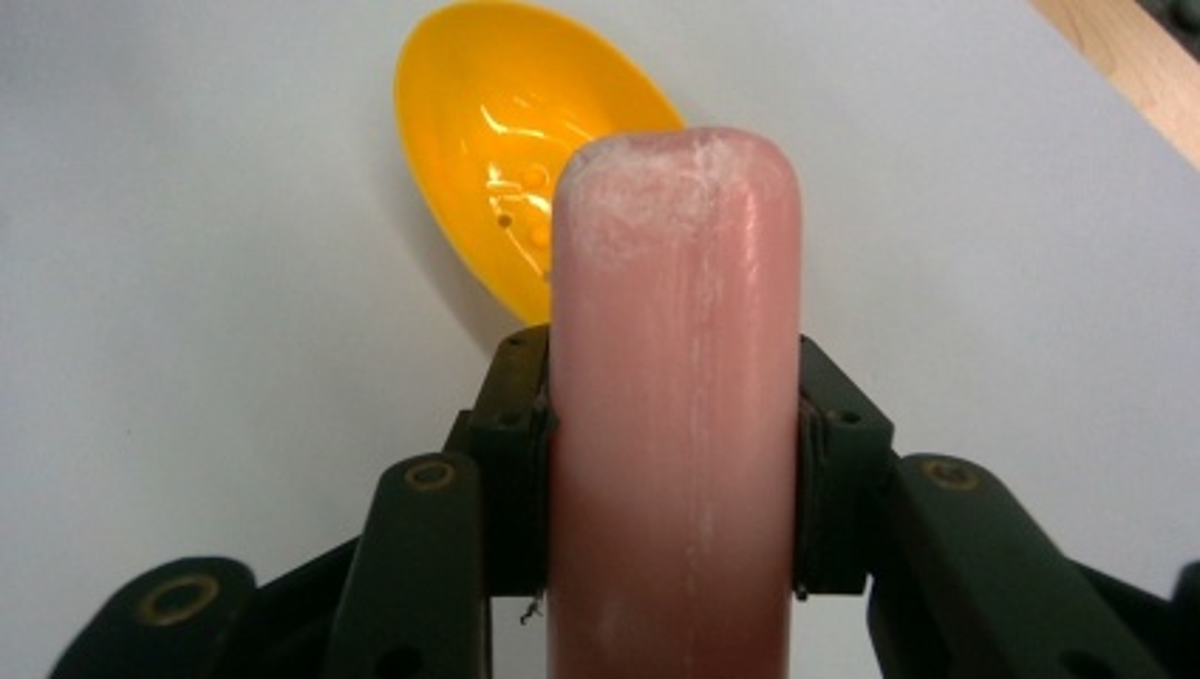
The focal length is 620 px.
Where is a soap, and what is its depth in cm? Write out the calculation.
Location: (677, 202)
Endpoints: (552, 402), (795, 404)
Span in pixels = √((795 − 552)² + (404 − 402)²) = 243 px
Physical span ≈ 3.0 cm
Distance = focal length × physical span ÷ span in pixels = 620 × 3.0 ÷ 243 = 7.7 cm
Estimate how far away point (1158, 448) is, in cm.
21.2
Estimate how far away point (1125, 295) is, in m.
0.223
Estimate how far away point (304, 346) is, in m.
0.214
